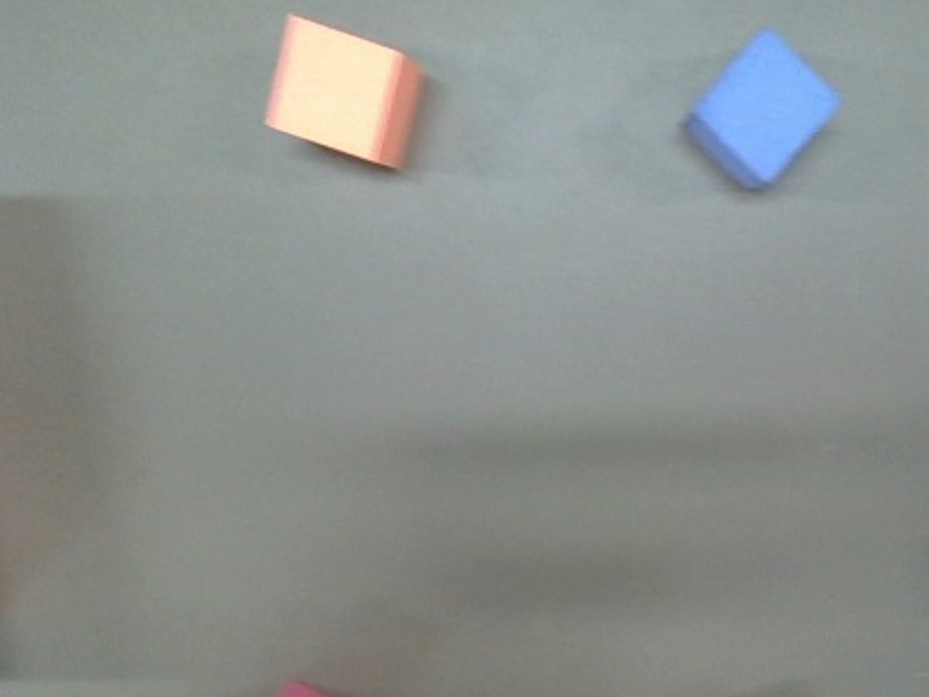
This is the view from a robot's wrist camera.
200 millimetres of clearance, enough for the resting block at pixel (x=347, y=92)? Reply YES or NO.
=> YES
What depth does the camera see the resting block at pixel (x=347, y=92) at? Tell me briefly.
=> Along the camera's viewing axis, the resting block at pixel (x=347, y=92) is 469 millimetres out.
